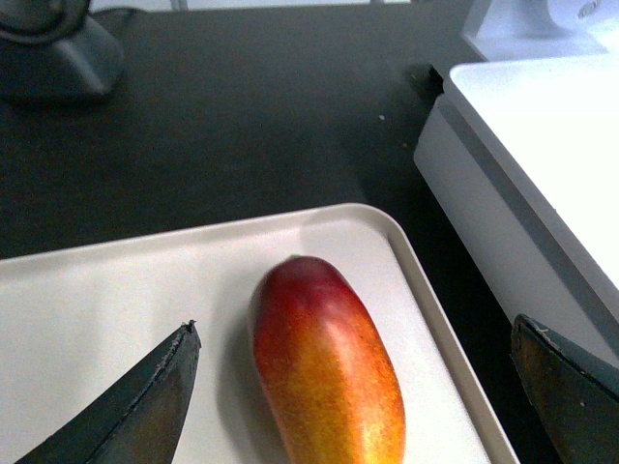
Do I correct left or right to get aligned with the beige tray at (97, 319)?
left
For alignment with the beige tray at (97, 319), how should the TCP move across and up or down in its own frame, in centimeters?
13.5 left and 8.1 down
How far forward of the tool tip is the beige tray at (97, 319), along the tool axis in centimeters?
9.3
